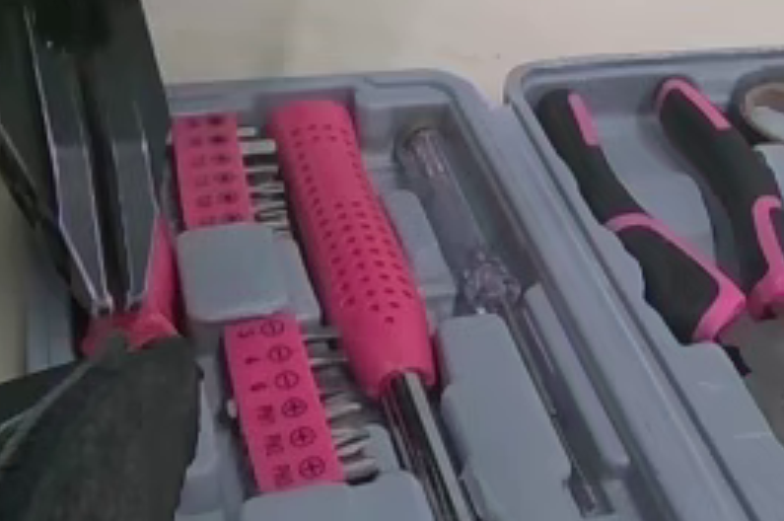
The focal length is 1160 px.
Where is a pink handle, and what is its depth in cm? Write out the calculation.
Position in the image: (353, 250)
Edges: (308, 264), (395, 233)
Size in pixels = sqrt((395 - 308)^2 + (264 - 233)^2) = 92 px
True size: about 2.1 cm
Distance = focal length * true size / size in pixels = 1160 * 2.1 / 92 = 26.5 cm
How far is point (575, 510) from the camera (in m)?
0.216
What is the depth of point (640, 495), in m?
0.220
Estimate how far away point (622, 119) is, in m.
0.333
